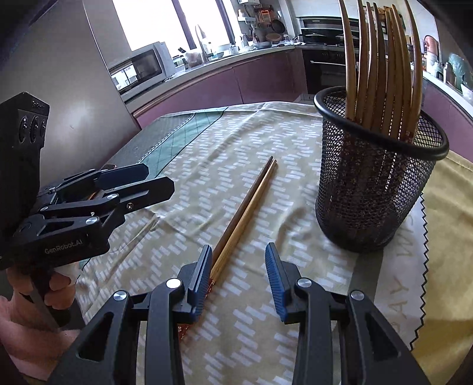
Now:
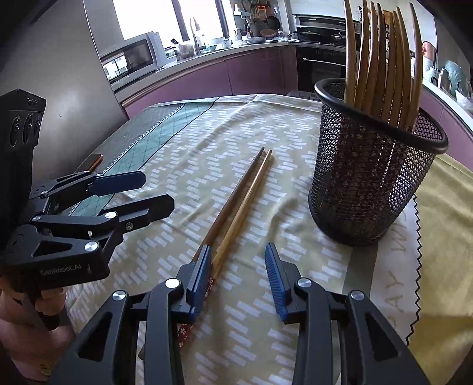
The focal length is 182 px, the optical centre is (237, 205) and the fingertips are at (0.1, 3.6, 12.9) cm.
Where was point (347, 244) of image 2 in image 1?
[353, 251]
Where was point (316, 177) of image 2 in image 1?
[321, 186]
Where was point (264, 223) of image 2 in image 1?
[272, 232]
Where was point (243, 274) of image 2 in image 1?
[252, 281]
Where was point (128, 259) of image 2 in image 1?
[143, 266]
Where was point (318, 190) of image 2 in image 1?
[323, 199]
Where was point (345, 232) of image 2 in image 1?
[351, 239]
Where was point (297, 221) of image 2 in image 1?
[304, 229]
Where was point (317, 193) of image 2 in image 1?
[323, 202]
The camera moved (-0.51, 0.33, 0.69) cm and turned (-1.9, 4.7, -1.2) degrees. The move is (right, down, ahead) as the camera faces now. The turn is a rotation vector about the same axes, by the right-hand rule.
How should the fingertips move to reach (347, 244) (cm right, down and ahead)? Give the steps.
In image 1: (353, 251)
Lens distortion: too large to triangulate
Depth ~ 11.8 cm
Right of the camera ~ 8.4 cm
Down from the camera ~ 3.0 cm
From the fingertips = (right, down, depth) - fingertips = (8.4, 3.0, 11.8) - (0.1, 3.6, 12.9) = (8.3, -0.6, -1.1) cm
Between the fingers? no
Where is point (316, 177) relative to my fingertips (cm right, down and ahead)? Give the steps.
In image 1: (321, 186)
Lens distortion: too large to triangulate
Depth ~ 12.3 cm
Right of the camera ~ 5.7 cm
Down from the camera ~ -2.0 cm
From the fingertips = (right, down, depth) - fingertips = (5.7, -2.0, 12.3) - (0.1, 3.6, 12.9) = (5.6, -5.6, -0.6) cm
Between the fingers? no
